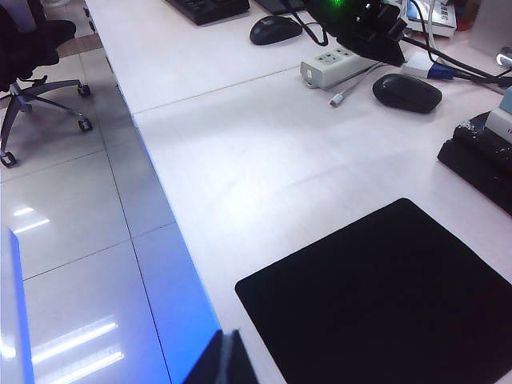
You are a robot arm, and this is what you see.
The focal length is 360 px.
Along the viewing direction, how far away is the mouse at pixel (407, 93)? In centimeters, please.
52cm.
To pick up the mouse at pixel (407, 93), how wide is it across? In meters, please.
0.05m.
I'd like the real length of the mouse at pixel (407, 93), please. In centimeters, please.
10cm.
